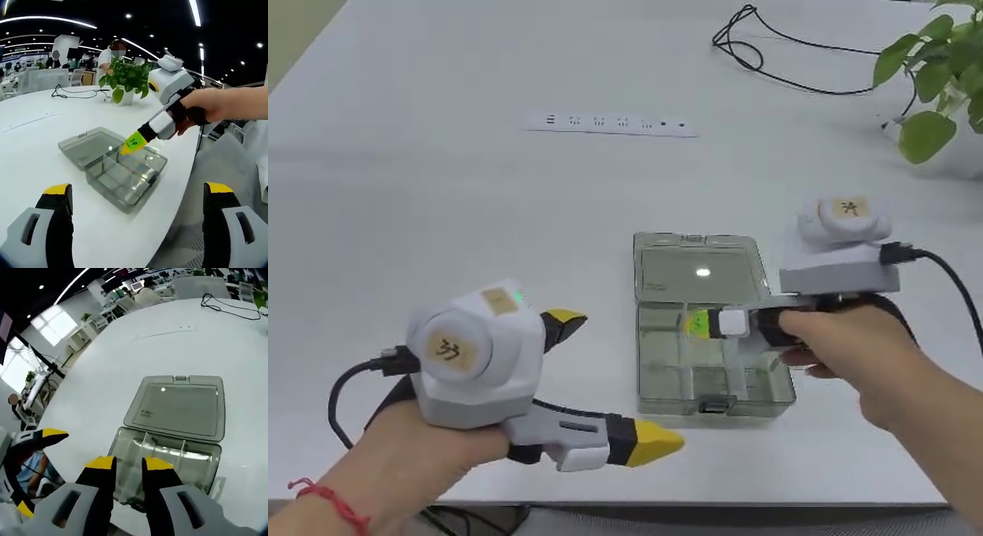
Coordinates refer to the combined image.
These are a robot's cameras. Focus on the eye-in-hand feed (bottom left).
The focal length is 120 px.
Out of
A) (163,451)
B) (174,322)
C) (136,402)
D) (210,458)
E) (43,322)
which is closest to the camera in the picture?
(210,458)

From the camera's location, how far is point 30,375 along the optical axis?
6.779 feet

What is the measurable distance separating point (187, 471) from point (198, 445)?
4.7 cm

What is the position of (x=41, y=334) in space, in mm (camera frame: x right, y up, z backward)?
(-3561, 2681, -2989)

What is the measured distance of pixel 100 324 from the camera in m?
2.821

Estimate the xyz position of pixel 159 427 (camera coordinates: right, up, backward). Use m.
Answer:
(0.040, -0.039, -0.176)

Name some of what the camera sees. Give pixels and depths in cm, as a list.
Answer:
- box (168, 458): 16.9 cm

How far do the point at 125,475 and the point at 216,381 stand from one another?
230 millimetres

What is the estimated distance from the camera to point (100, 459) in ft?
0.290

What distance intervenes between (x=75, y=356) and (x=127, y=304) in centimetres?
311.0

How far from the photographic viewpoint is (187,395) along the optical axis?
7.46 inches

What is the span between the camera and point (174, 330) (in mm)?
360

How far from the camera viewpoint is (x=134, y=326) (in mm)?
556

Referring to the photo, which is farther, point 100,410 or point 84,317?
point 84,317

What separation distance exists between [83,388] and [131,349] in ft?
0.786

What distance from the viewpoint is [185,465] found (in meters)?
0.149

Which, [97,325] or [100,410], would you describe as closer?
[100,410]

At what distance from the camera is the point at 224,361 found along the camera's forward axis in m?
0.203
